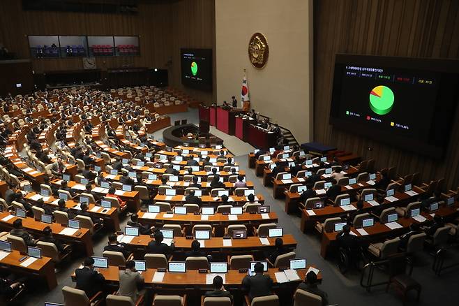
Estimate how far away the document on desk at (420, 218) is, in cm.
883.6
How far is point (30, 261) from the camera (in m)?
7.174
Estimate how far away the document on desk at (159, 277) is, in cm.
659.0
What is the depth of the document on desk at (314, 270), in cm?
675.4
